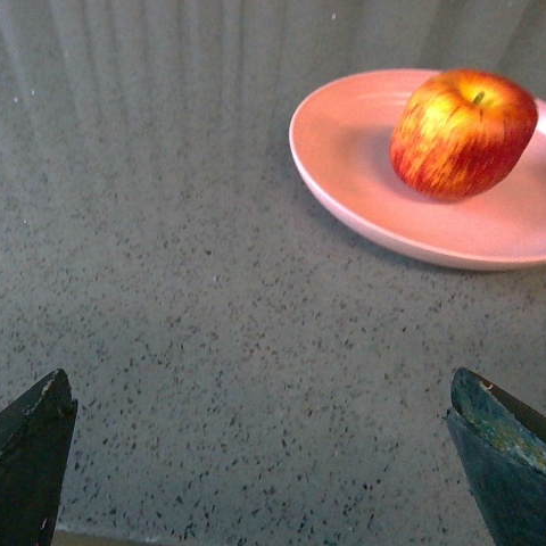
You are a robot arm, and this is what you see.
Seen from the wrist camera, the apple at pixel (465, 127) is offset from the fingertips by 124 mm right.
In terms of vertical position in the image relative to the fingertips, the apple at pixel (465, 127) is further up.
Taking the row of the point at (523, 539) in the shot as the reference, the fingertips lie above it.
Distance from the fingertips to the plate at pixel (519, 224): 248 mm.
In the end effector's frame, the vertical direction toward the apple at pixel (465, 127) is up.
